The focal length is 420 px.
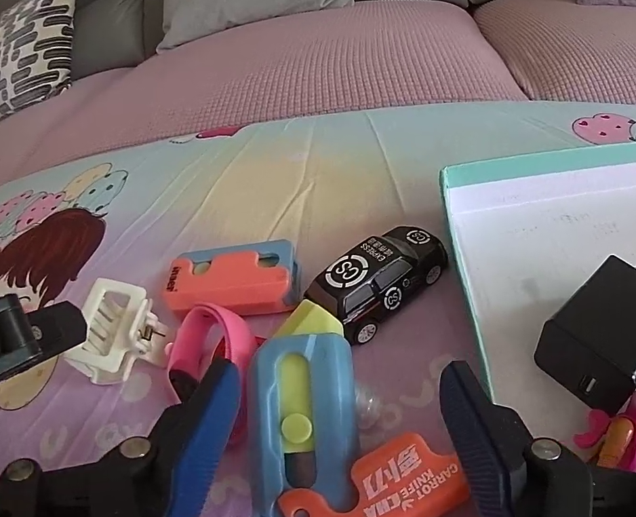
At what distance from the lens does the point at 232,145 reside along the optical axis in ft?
1.103

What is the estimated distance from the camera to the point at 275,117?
0.410 m

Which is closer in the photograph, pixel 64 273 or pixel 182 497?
pixel 182 497

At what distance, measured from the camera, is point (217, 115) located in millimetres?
435

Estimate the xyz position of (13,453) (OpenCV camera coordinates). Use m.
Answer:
(-0.174, 0.110, 0.171)

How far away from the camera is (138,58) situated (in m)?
0.940

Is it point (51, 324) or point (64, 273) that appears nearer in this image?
point (51, 324)

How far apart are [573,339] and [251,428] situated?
0.383 feet

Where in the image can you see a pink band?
(215, 341)

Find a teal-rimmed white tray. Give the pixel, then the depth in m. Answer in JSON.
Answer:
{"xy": [599, 212], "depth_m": 0.191}

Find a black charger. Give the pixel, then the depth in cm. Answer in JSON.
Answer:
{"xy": [607, 332], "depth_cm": 11.8}

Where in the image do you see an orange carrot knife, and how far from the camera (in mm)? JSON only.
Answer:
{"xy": [375, 497], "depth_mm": 114}

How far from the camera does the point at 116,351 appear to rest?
7.27 inches

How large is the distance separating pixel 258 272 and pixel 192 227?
0.090 m

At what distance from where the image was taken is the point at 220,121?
42.7 cm

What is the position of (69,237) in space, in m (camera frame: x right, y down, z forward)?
(-0.206, -0.017, 0.301)

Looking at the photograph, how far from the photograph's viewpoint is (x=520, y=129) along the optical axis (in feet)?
0.873

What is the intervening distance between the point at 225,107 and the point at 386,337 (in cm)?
35.4

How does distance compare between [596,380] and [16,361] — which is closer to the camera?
[16,361]

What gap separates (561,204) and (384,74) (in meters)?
0.279

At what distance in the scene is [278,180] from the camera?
28.2 cm

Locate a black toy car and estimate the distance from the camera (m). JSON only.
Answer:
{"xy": [379, 280], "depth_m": 0.175}
